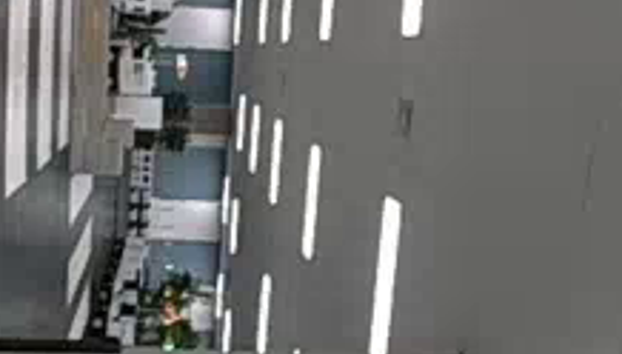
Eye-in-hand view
The distance from the camera to point (124, 29) is 30.7 feet.
The range from the camera to point (509, 144) is 10.4 feet.
The distance from the camera to point (369, 258) is 16.5 feet.
In camera coordinates, point (47, 129) has a depth of 16.4 feet.
Point (369, 258) and point (343, 189) sit about 3.1 feet from each other.
Along the camera's viewing axis, point (352, 135) is 18.4 feet out.
The direct distance between point (124, 29) and point (349, 84) works out to 16.6 feet.
Relative to the camera, point (343, 189) sits at a depth of 19.1 feet.
